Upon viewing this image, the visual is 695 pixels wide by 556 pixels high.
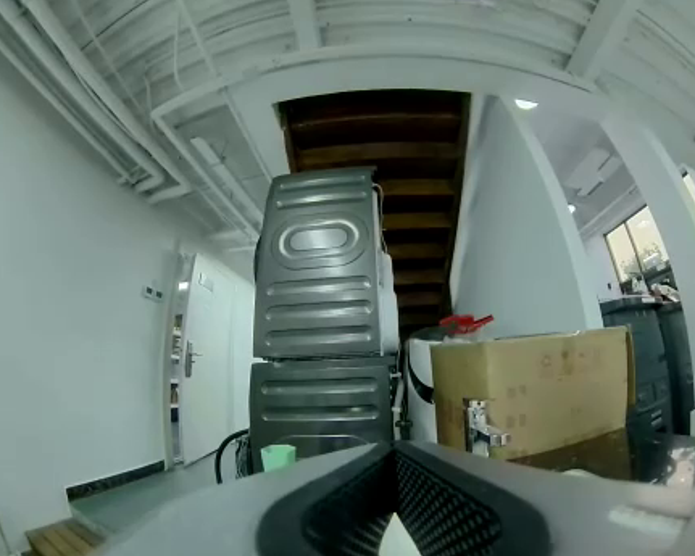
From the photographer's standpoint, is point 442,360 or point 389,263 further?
point 389,263

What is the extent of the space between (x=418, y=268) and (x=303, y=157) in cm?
132.7

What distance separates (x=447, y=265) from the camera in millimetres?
2064

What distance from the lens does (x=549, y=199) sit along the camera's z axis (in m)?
0.869

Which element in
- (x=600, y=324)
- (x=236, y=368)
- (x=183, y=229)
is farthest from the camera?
(x=236, y=368)

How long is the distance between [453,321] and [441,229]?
4.169ft

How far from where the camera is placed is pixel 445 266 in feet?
6.830

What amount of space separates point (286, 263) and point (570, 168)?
5.401 m

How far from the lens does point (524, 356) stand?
1.518ft

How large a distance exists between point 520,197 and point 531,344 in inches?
39.44

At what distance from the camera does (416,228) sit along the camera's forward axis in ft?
6.235

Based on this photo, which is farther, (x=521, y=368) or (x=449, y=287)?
(x=449, y=287)

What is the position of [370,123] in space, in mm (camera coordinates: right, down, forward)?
(120, -1026, 1523)

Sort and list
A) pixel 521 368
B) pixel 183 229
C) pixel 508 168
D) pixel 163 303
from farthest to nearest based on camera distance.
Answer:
pixel 183 229
pixel 163 303
pixel 508 168
pixel 521 368

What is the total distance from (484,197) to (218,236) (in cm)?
257.9

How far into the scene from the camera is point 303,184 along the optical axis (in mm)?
1074

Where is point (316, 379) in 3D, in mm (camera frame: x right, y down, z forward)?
(-109, 332, 763)

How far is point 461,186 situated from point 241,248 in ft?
7.887

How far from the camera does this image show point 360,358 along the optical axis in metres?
0.771

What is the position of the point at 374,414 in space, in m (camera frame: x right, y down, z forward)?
(0.079, 0.436, 0.693)

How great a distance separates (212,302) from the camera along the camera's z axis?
250.9 centimetres

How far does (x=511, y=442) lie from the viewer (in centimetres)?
40.4

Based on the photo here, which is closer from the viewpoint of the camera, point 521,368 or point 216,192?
point 521,368
